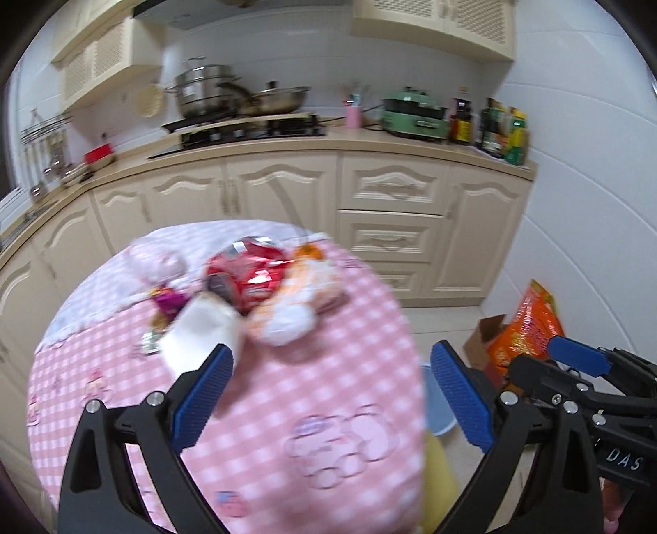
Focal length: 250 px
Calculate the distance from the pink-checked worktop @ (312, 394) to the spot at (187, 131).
107.6 cm
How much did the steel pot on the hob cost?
Can't tell from the photo
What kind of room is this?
A kitchen
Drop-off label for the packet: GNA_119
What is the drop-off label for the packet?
The drop-off label for the packet is GNA_119.
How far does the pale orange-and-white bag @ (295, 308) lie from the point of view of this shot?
22.4 cm
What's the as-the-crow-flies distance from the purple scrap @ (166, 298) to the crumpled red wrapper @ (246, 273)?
9.9 cm
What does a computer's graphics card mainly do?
It processes and produces the images shown on the screen.
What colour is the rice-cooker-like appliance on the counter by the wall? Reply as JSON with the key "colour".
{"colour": "green"}
